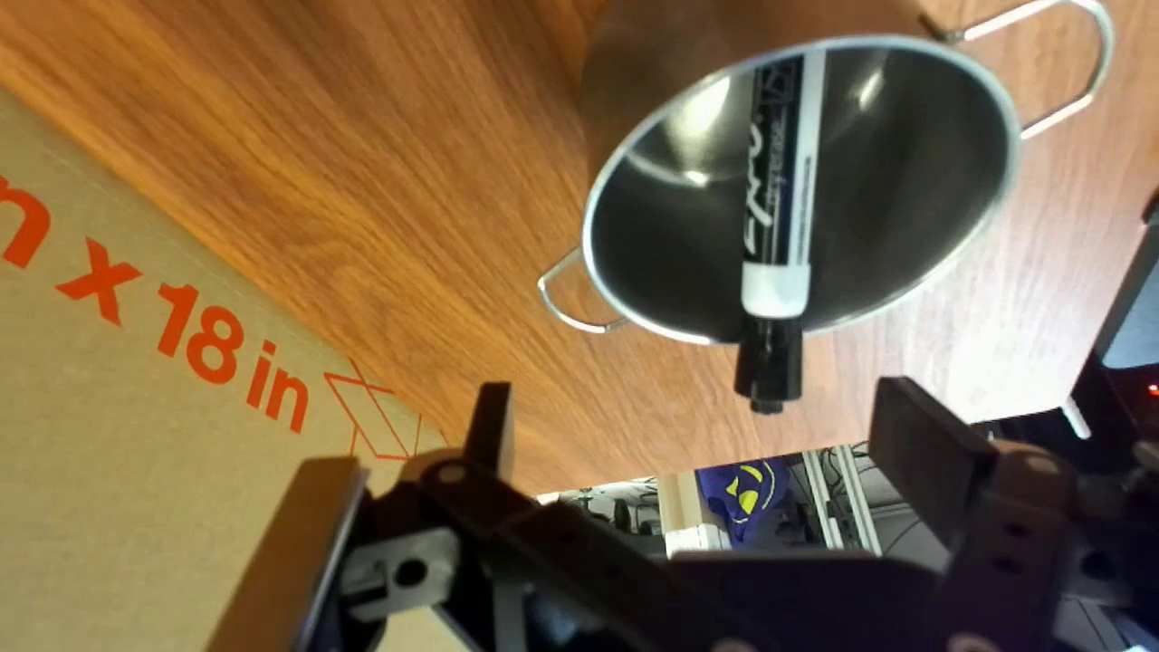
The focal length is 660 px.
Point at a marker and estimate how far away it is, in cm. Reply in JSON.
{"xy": [790, 80], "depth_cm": 14.3}
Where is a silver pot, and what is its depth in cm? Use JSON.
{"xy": [924, 134], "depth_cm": 16.2}
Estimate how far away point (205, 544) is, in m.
0.237
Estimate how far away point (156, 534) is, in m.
0.220
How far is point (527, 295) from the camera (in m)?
0.284
